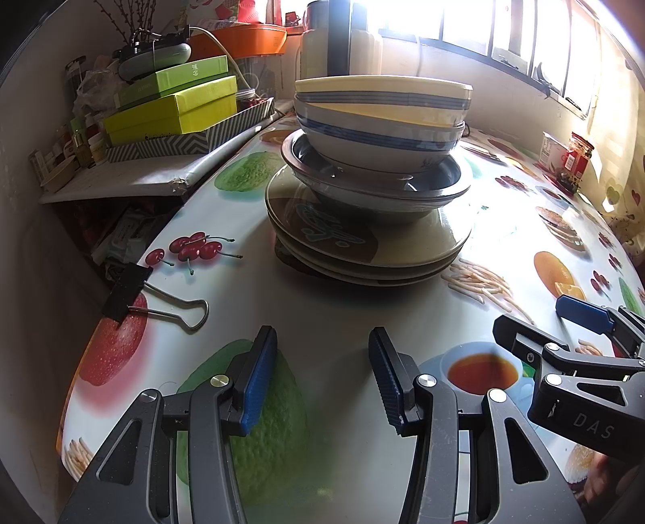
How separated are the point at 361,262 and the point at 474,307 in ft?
0.286

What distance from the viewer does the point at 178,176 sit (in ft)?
0.836

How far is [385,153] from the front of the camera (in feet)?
0.363

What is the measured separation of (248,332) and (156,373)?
6.2cm

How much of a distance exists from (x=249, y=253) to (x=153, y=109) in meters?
0.321

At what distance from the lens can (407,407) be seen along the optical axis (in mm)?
66

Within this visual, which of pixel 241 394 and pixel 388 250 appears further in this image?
pixel 388 250

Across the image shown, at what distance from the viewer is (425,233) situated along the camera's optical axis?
137 millimetres

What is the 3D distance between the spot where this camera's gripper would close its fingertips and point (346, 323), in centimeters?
1.6

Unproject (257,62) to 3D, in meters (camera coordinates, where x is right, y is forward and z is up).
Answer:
(-0.136, 0.379, 0.448)

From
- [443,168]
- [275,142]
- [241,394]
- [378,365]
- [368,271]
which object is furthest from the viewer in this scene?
[275,142]

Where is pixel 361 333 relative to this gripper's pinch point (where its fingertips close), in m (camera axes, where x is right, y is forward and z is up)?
(0.022, -0.001, 0.001)

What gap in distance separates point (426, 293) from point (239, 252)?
0.423ft

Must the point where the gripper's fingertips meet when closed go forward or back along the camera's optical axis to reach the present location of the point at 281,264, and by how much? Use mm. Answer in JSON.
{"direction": "forward", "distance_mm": 31}

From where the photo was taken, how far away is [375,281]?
13.0 centimetres

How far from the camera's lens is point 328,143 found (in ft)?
0.388

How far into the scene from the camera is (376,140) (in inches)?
4.11

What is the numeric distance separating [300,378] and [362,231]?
8.7 centimetres

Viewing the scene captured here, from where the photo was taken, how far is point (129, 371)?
107mm

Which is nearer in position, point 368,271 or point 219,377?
point 219,377

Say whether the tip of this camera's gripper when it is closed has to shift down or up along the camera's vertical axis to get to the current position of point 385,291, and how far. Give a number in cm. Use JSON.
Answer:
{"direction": "up", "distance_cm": 2.2}

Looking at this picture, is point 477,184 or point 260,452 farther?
point 477,184

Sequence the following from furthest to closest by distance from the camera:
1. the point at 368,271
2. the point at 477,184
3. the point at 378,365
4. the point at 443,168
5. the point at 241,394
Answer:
1. the point at 477,184
2. the point at 443,168
3. the point at 368,271
4. the point at 378,365
5. the point at 241,394

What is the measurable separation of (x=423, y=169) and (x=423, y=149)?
19 millimetres

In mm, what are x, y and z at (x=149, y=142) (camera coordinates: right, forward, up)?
(-282, 293, 211)

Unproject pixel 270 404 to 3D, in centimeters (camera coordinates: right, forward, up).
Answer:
(-2.4, 10.5, -6.4)

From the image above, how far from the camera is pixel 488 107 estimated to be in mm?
437
